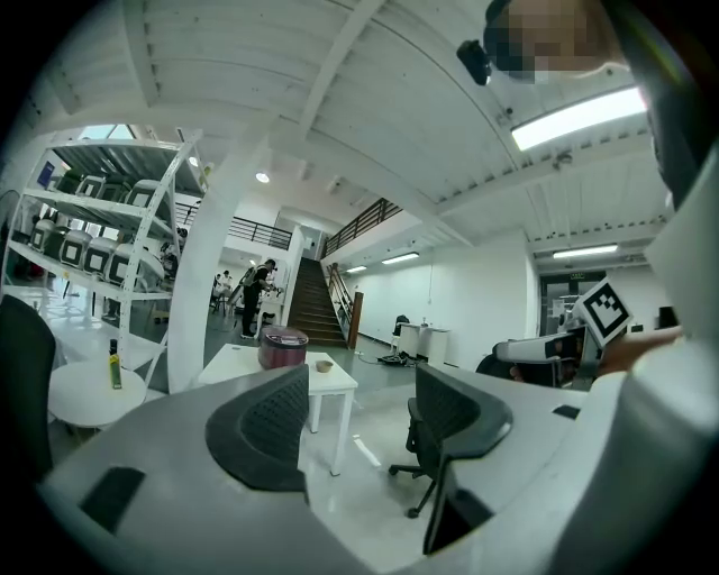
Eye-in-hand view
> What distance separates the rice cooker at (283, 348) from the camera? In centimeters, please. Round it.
73 centimeters
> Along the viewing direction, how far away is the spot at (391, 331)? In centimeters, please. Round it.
442 centimeters
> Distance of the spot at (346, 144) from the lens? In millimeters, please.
1539 millimeters
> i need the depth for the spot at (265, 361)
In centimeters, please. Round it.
73 centimeters
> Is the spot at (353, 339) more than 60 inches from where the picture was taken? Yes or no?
yes
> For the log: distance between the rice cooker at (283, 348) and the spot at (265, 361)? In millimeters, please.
131 millimeters
